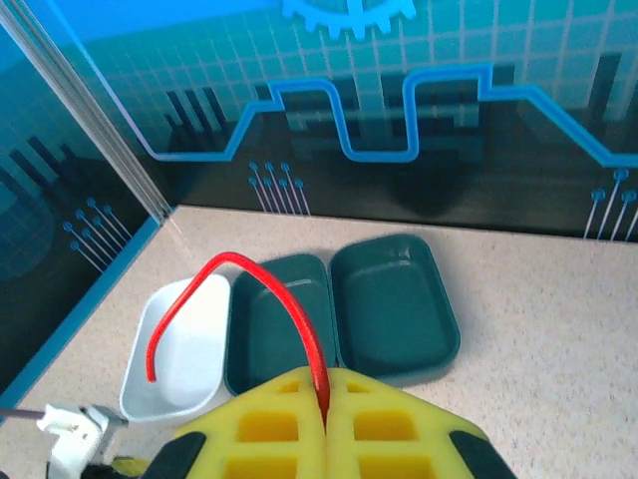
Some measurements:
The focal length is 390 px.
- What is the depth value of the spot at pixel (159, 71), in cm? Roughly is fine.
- 69 cm
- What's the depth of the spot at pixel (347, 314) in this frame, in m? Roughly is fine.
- 0.63 m
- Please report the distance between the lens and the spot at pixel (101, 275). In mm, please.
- 887 mm
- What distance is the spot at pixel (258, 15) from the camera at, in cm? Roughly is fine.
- 55 cm
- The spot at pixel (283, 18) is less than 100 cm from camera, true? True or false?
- true
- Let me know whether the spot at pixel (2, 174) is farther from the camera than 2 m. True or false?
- false
